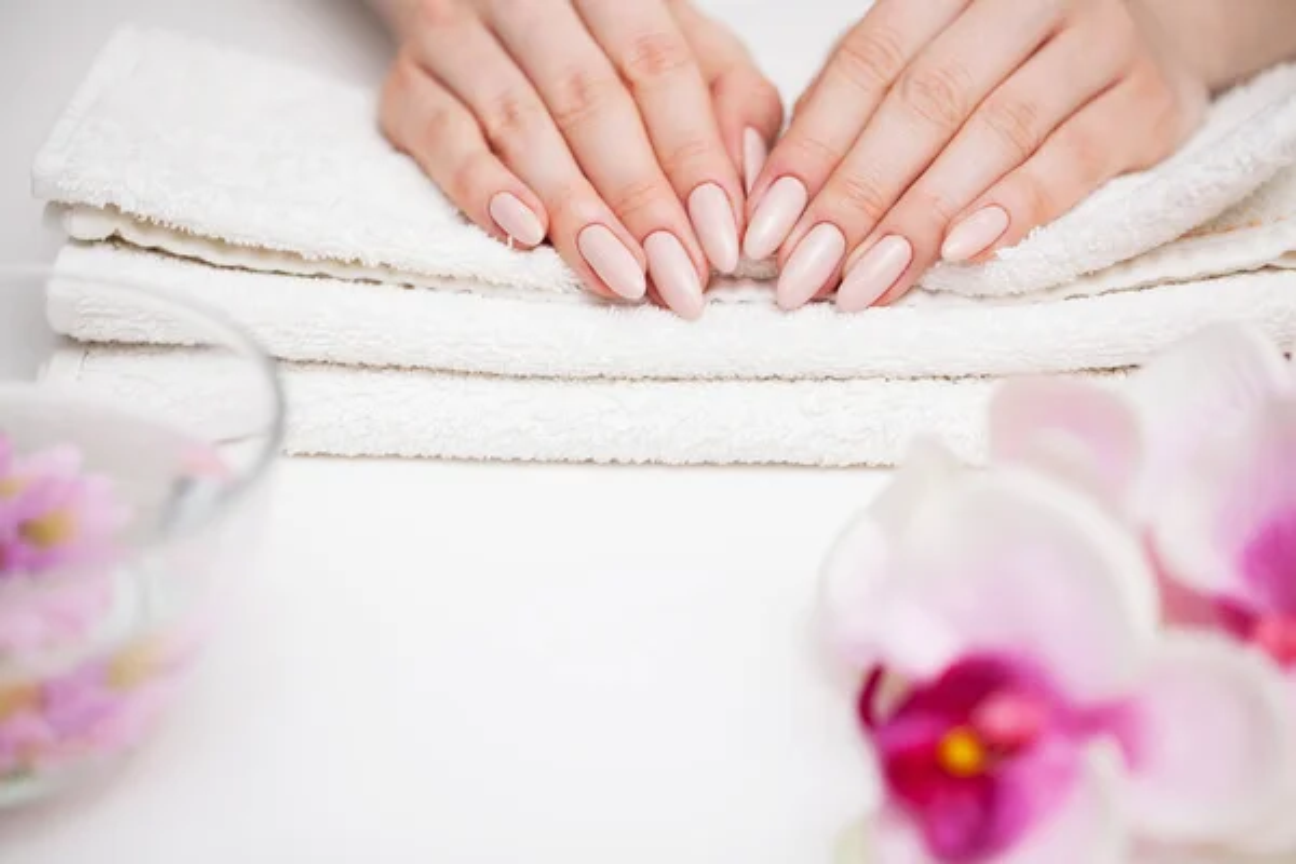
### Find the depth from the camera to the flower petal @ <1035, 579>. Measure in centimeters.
~29.8 cm.

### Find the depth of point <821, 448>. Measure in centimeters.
~38.9 cm.

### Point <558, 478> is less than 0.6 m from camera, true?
Yep.

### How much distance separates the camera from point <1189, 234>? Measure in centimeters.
~40.6 cm.

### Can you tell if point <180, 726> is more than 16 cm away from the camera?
Yep.

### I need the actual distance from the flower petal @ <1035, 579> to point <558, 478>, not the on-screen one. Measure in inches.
~4.5 in.

